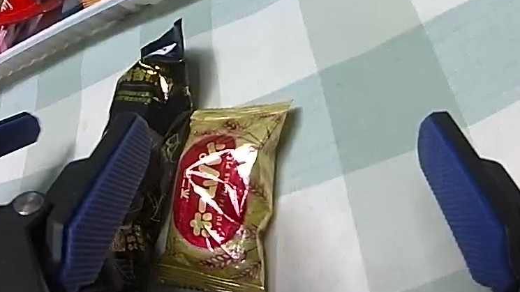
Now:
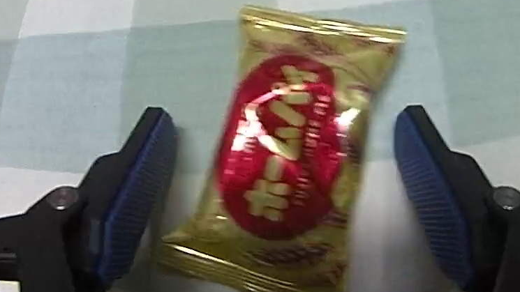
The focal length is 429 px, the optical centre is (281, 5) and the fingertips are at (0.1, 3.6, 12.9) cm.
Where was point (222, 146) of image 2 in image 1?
[175, 197]
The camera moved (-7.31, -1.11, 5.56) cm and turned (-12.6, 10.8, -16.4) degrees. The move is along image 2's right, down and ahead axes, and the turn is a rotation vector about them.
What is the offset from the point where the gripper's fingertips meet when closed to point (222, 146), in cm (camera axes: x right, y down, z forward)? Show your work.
Same point in image 1: (175, 197)
Lens distortion: too large to triangulate
Depth by eye ≈ 10.2 cm
Right of the camera = (x - centre x) · depth / focal length = (222 - 281) · 10.2 / 429 = -1.4 cm
Down from the camera = (y - centre y) · depth / focal length = (146 - 5) · 10.2 / 429 = 3.4 cm
Offset = (right, down, depth) - fingertips = (-1.4, 3.4, 10.2) - (0.1, 3.6, 12.9) = (-1.5, -0.2, -2.7) cm
Would closing now pinch that exact spot? maybe
